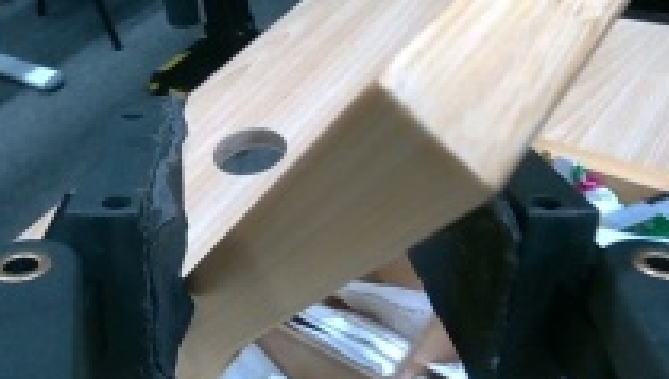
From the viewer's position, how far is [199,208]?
0.426 meters

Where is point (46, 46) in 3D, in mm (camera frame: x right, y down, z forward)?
(-861, -428, 1968)

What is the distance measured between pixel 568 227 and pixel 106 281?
5.3cm

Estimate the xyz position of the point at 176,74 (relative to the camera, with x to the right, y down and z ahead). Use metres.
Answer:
(-0.398, -0.288, 1.700)

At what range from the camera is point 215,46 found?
1.657 metres

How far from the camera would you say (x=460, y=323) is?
0.095m

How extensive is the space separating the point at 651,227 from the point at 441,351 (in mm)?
103

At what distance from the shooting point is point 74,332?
0.204 ft

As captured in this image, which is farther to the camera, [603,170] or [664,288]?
[603,170]

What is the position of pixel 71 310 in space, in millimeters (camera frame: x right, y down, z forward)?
(-26, 12, 65)

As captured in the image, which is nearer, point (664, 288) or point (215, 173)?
point (664, 288)

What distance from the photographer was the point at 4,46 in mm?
1996

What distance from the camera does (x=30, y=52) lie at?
1.946 metres

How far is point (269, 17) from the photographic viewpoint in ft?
6.045

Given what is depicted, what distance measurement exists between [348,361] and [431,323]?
0.114 ft

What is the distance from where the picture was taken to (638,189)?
306 millimetres

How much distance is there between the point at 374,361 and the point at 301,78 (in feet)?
1.005

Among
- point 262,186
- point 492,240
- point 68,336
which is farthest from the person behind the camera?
point 262,186

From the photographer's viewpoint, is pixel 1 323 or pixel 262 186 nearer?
pixel 1 323

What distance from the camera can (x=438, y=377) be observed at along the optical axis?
258mm

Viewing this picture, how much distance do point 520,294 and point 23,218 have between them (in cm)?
151.1

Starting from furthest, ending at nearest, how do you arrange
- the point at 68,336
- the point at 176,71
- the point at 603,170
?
the point at 176,71
the point at 603,170
the point at 68,336
